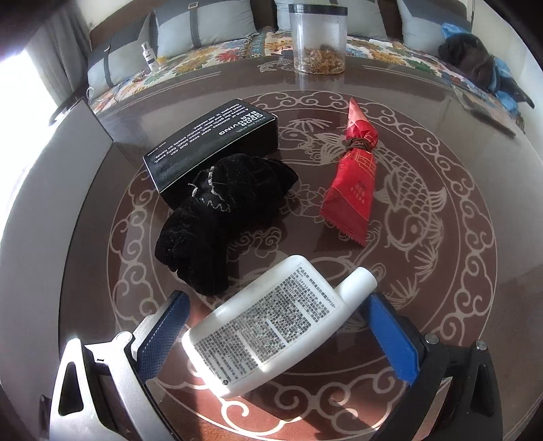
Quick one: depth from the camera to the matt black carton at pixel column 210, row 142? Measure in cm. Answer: 13.4
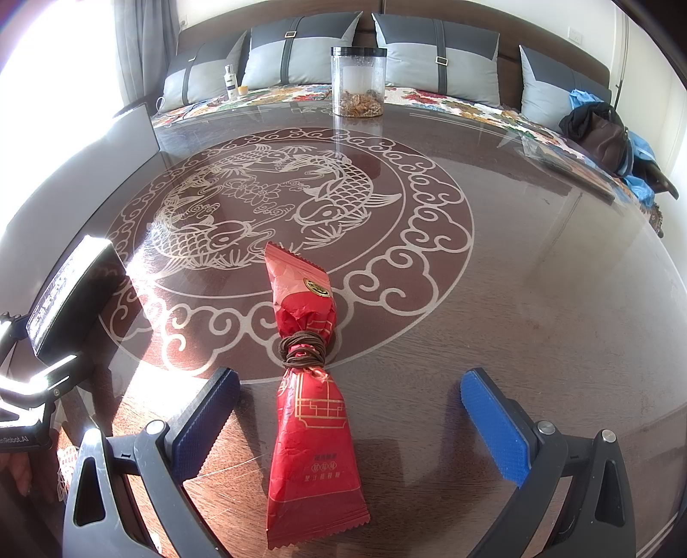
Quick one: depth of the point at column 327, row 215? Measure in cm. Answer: 18.4
